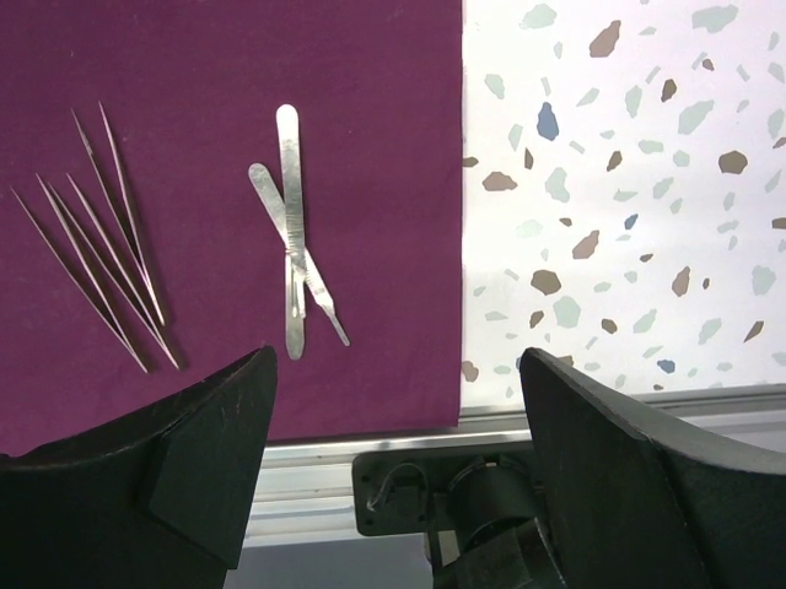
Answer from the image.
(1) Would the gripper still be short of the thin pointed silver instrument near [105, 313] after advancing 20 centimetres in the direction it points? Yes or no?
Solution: no
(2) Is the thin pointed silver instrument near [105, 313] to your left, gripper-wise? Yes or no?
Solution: yes
